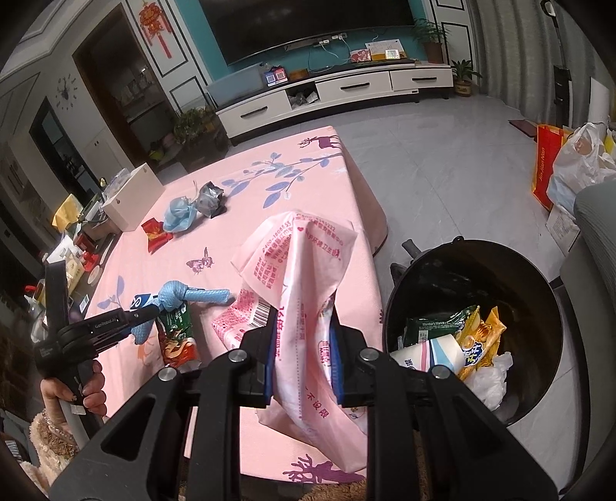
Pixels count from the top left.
Q: the depth at the crumpled pink plastic package? Write "n/a" for anything that's not in the picture.
A: Maybe 0.10 m.
Q: What distance is point (x=407, y=155) from the camera at?
A: Estimated at 1.11 m.
Q: What's the straight distance from point (x=189, y=135) over to point (x=429, y=337)?
A: Looks like 2.32 m.
